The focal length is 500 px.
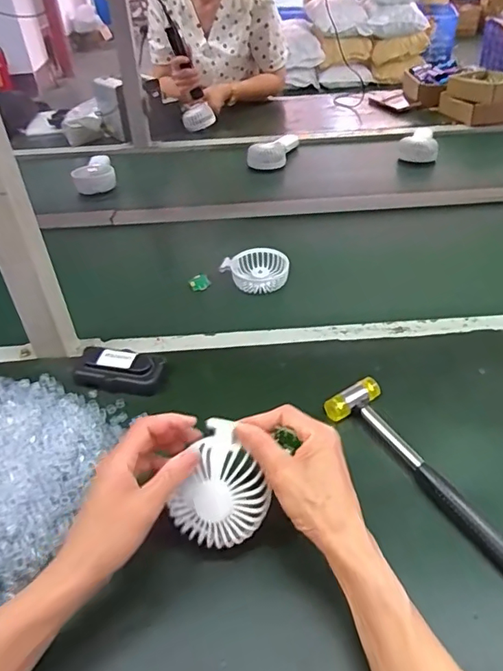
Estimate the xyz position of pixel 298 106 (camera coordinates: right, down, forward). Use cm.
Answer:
(14.3, -69.6, 143.8)

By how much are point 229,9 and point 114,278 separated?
36.59 inches

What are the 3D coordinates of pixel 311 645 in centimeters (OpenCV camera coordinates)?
(4.6, 23.1, 40.1)

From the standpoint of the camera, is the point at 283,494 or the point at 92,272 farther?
the point at 92,272

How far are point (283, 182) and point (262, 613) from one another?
842mm

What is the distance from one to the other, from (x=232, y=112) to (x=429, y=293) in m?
0.957

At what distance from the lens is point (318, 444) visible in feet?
1.309

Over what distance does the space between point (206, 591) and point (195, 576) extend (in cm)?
1.5

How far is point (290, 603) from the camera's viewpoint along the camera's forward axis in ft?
1.374

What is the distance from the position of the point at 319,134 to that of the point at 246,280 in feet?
2.246

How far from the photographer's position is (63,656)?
413 mm

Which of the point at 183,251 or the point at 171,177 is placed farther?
the point at 171,177

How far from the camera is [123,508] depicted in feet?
1.295

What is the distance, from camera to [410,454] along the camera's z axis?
50.1 cm

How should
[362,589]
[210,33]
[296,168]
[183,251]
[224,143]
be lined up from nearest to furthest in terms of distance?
1. [362,589]
2. [183,251]
3. [296,168]
4. [224,143]
5. [210,33]

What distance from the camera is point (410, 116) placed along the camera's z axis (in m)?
1.289

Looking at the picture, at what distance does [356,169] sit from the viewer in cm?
107.9

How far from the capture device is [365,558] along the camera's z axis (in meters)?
0.369

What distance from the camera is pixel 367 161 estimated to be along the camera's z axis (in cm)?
109.8

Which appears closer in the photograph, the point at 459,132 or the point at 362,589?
the point at 362,589

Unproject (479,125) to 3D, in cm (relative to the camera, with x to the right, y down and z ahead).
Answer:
(57.1, -52.8, 118.3)

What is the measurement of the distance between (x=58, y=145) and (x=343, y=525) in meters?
1.224

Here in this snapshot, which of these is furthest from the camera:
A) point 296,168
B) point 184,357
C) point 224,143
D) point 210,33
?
point 210,33
